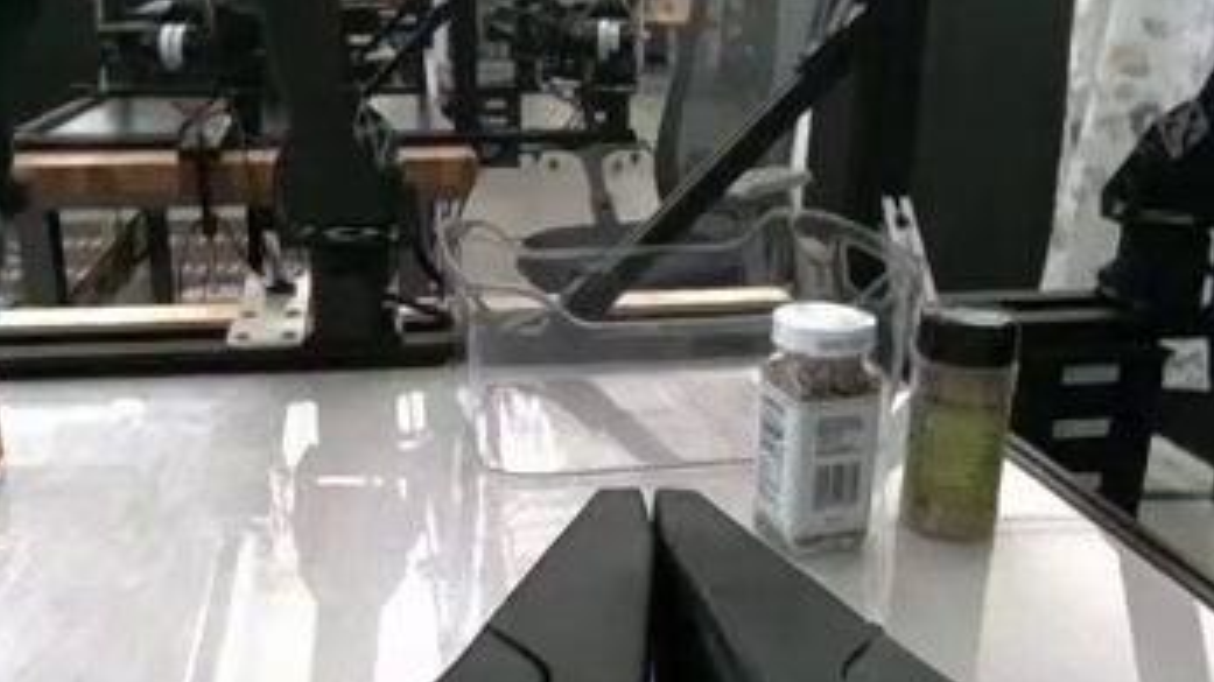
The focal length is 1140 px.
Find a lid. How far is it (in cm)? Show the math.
Location: (970, 337)
Endpoints: (921, 335), (1016, 335)
Span in pixels = 1016 - 921 = 95 px
Real span: about 4.3 cm
Depth = focal length * real span / span in pixels = 1140 * 4.3 / 95 = 51.6 cm
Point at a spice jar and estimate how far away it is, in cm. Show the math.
Location: (820, 375)
Endpoints: (814, 551), (825, 307)
Span in pixels = sqrt((825 - 814)^2 + (551 - 307)^2) = 244 px
Real span: about 11.5 cm
Depth = focal length * real span / span in pixels = 1140 * 11.5 / 244 = 53.7 cm
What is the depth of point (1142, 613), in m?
0.473
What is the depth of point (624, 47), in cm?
209.9
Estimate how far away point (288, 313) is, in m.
0.827
